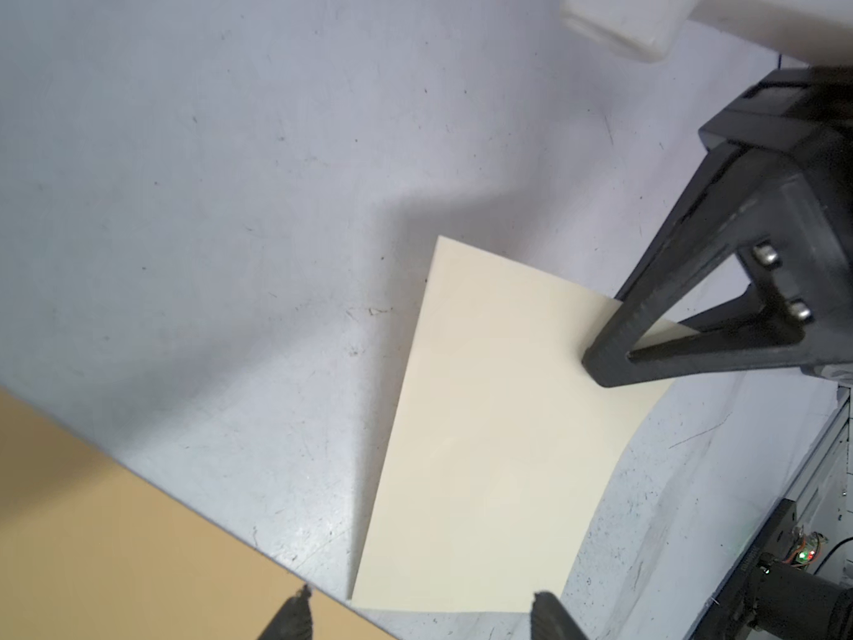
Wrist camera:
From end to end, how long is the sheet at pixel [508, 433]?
150 millimetres
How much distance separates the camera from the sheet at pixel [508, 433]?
175 millimetres
